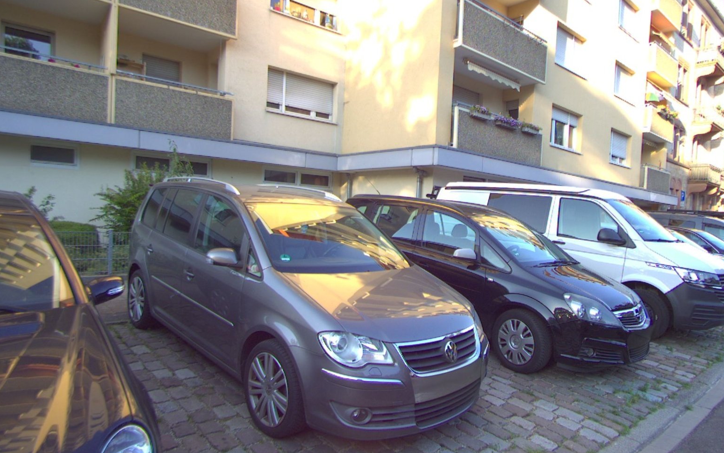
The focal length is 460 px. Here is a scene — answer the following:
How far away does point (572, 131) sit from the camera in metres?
18.0

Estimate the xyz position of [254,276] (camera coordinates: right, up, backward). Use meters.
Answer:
(-0.77, -0.35, -3.33)

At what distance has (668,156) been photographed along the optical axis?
24.0m

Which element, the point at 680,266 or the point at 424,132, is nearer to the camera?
the point at 680,266

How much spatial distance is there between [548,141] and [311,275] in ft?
48.0

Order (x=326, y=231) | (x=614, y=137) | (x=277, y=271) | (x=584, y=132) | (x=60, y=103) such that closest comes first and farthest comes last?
1. (x=277, y=271)
2. (x=326, y=231)
3. (x=60, y=103)
4. (x=584, y=132)
5. (x=614, y=137)

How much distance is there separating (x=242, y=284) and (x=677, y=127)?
26820mm

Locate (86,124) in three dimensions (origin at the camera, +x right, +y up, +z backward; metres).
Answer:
(-5.97, 2.12, -10.11)

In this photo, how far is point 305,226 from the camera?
4.28 meters

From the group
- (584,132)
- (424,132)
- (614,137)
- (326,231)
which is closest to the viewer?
(326,231)

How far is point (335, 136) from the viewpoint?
48.7 ft

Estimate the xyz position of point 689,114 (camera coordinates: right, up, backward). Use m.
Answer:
(18.66, 6.14, -26.35)

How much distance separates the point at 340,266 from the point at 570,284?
2371 mm

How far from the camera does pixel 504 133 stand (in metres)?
13.4

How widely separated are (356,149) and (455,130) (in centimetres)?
354

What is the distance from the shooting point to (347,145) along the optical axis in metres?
14.8

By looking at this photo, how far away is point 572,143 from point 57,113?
54.9ft

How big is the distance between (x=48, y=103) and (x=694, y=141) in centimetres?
3176

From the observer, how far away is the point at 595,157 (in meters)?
18.3

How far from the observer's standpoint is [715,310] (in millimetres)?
5734

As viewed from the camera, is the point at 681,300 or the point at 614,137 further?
the point at 614,137

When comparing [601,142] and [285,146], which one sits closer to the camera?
[285,146]

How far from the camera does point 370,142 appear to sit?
13963 mm
